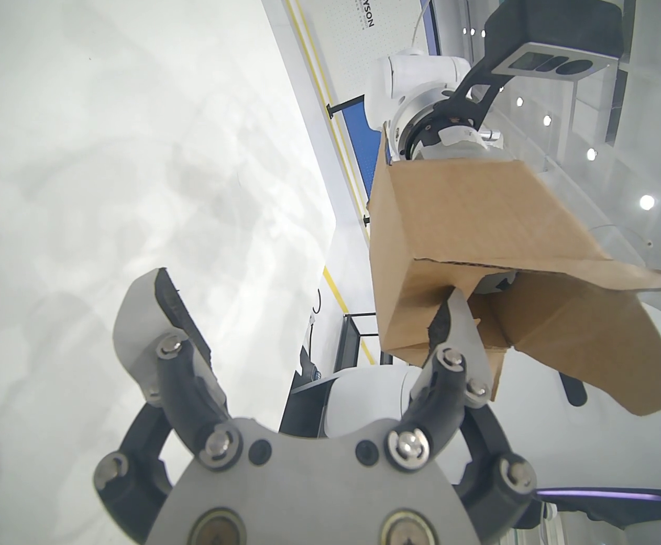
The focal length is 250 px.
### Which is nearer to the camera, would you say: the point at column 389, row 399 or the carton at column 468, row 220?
the carton at column 468, row 220

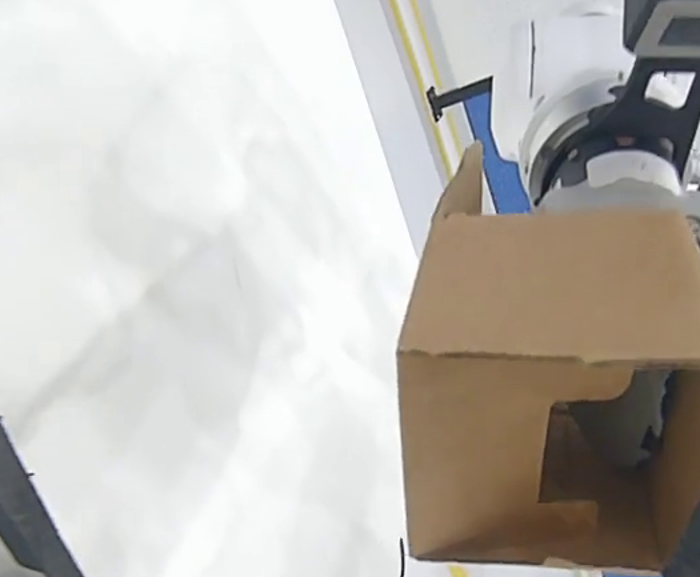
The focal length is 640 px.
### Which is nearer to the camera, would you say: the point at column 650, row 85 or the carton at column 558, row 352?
the carton at column 558, row 352

